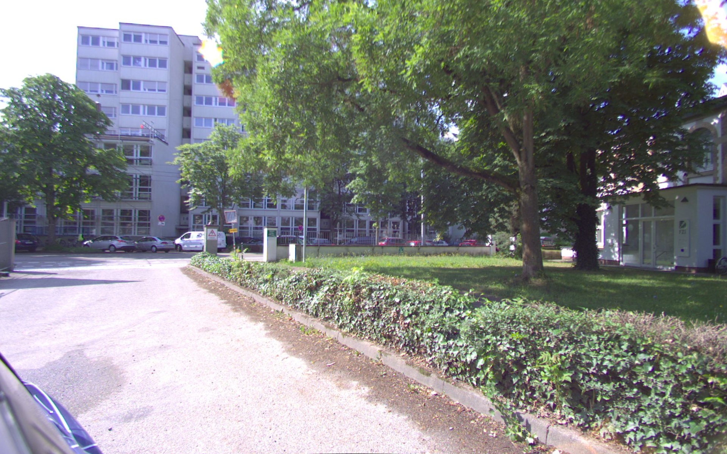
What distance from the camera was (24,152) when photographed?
91.3ft

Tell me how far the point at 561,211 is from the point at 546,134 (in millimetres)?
1983

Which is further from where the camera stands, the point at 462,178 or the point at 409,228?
the point at 409,228

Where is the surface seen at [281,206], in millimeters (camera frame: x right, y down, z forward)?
(-10268, -2503, 50774)

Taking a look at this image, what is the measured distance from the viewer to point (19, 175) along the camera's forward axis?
28974mm

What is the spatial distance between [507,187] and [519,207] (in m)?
1.15

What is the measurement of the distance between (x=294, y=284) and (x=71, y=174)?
120ft

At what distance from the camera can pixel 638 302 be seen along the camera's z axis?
7.04m

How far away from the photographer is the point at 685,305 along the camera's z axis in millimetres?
6881

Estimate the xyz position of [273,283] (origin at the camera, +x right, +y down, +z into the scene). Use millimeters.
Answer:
(-1843, 1215, 8231)

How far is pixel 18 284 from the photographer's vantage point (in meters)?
10.8

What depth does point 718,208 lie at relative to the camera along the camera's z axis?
15862mm

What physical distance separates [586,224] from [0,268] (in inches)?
820

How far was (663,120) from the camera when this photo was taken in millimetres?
12768

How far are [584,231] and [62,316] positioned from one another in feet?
50.2

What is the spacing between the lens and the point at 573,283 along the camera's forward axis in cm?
885

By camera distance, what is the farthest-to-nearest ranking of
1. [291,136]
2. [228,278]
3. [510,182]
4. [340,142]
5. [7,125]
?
[7,125] > [510,182] > [228,278] > [291,136] > [340,142]

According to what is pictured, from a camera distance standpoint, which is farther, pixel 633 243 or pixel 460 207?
pixel 633 243

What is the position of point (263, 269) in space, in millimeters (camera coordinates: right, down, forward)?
(-2244, 1008, 8950)

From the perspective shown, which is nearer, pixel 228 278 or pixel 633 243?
pixel 228 278

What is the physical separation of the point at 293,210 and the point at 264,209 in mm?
3801

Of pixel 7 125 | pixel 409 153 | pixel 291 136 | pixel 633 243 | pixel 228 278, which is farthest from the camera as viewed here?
pixel 7 125

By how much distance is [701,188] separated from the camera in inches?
650
